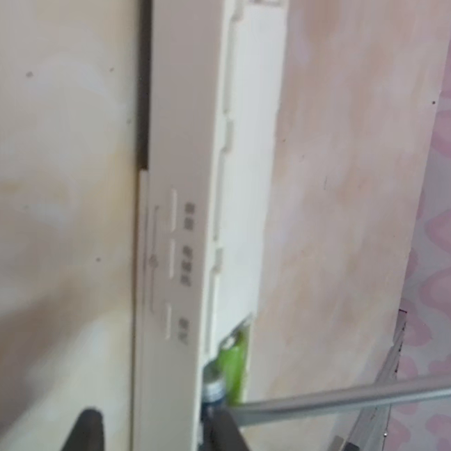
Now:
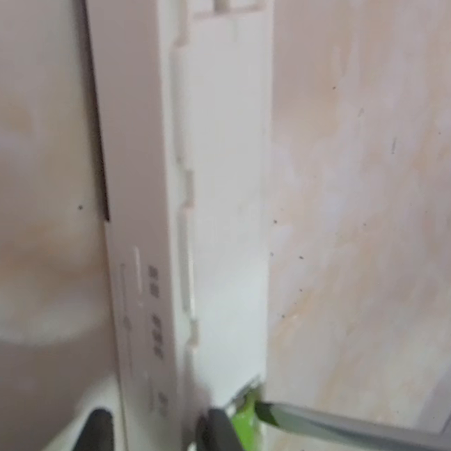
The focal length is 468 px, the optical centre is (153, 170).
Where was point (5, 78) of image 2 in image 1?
[53, 160]
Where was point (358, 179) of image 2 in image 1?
[299, 213]
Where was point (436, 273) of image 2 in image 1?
[354, 287]
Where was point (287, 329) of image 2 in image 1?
hidden
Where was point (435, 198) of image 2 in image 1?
[355, 223]
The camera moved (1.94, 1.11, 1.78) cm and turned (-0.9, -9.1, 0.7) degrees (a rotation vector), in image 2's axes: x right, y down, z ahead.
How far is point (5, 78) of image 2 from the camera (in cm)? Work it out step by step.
Match in image 1: (53, 160)
Lens distortion: small, but non-square pixels can throw off triangulation
Estimated depth ≈ 7.7 cm
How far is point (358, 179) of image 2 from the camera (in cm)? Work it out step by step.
Match in image 1: (299, 213)
Lens distortion: small
With the camera's turn undone = (299, 213) rotated by (0.9, 9.1, -0.7) degrees = (386, 206)
Disparity in x = 386 − 358 = 28 px
Pixels from centre = 386 − 153 = 233 px
Depth = (focal length × move right − pixels from centre × move ahead) ÷ disparity = (468 × 1.94 − 233 × 1.78) ÷ 28 = (907.92 − 414.74) ÷ 28 = 493.18 ÷ 28 = 17.6 cm
